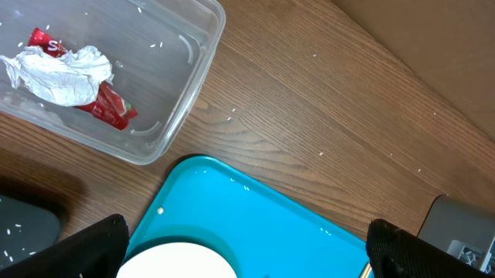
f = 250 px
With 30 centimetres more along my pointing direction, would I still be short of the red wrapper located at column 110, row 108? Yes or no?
No.
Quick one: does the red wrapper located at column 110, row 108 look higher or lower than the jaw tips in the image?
The red wrapper located at column 110, row 108 is higher in the image.
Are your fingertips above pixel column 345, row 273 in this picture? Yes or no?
Yes.
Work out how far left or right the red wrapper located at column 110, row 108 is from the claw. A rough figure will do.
Should be 16 centimetres to the left.
